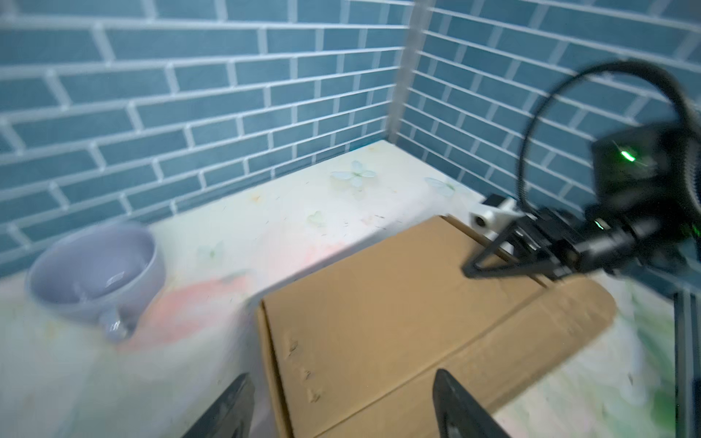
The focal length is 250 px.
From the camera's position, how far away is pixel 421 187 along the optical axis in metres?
0.611

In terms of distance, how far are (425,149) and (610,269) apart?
58.8 cm

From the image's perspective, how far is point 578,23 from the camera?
1.474ft

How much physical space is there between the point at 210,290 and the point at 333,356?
223 mm

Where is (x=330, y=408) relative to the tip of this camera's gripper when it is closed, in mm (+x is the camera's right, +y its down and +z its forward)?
(-8, 84, 116)

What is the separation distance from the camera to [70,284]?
0.968 ft

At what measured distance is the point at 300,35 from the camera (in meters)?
0.457

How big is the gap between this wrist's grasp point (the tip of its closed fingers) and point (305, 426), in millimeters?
149

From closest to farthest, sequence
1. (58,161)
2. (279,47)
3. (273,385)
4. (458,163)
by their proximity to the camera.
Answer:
1. (273,385)
2. (58,161)
3. (279,47)
4. (458,163)

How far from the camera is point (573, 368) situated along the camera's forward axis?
13.63 inches

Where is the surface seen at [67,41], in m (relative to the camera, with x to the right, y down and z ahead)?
(-0.315, -0.215, 0.285)

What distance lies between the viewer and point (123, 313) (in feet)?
0.894

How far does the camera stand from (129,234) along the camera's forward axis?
326 millimetres

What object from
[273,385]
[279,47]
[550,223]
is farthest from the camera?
[279,47]

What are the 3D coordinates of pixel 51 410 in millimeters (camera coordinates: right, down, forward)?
(-299, 164, 251)

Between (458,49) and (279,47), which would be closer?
(279,47)

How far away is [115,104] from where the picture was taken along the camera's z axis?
1.116ft

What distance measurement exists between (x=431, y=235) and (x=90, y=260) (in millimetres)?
448

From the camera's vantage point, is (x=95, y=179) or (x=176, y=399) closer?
(x=176, y=399)

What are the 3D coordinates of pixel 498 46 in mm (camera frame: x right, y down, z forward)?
(348, -397, 542)

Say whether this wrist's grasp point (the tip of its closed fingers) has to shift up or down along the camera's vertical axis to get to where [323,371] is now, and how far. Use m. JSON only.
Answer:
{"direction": "down", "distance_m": 0.067}

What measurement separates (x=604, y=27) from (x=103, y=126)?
0.819 metres

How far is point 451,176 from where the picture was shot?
736mm

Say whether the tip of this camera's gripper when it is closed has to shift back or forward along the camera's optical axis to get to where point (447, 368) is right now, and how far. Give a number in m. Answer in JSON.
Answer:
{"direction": "forward", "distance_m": 0.120}

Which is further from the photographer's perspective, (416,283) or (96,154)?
(96,154)

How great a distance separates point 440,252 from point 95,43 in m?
0.488

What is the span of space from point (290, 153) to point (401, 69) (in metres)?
0.400
